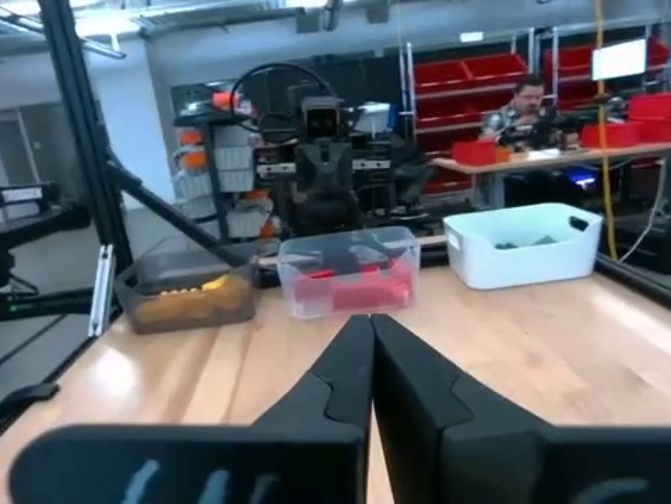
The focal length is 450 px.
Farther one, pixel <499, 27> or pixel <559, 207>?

pixel <499, 27>

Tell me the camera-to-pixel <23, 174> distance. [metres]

4.08

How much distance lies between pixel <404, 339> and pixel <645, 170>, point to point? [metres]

3.48

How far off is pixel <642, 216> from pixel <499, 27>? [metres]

2.14

